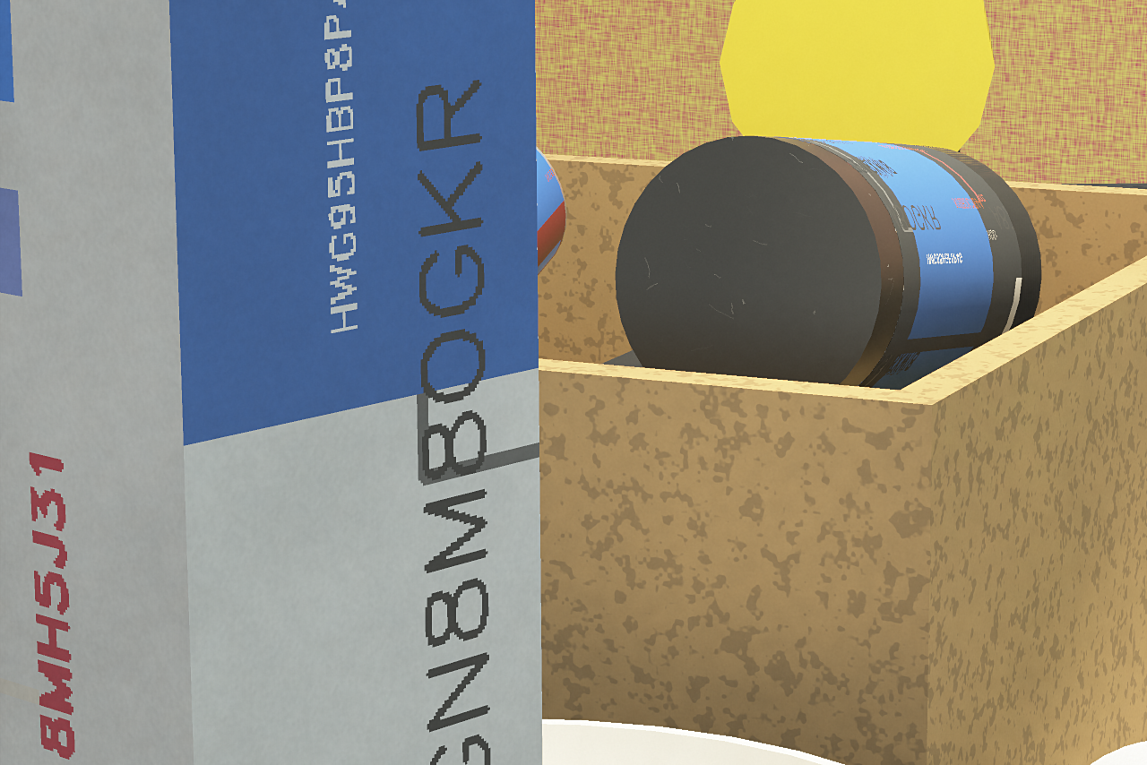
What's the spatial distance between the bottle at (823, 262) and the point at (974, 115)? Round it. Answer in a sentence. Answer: My estimate is 43 centimeters.
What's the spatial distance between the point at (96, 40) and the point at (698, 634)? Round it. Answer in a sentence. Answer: My estimate is 35 centimeters.
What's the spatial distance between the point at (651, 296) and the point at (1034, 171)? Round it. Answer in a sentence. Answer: My estimate is 350 centimeters.
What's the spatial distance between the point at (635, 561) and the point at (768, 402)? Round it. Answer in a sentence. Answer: My estimate is 5 centimeters.
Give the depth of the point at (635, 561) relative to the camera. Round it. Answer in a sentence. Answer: It's about 71 centimeters away.
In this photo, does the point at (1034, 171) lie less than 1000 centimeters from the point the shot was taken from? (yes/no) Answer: Yes
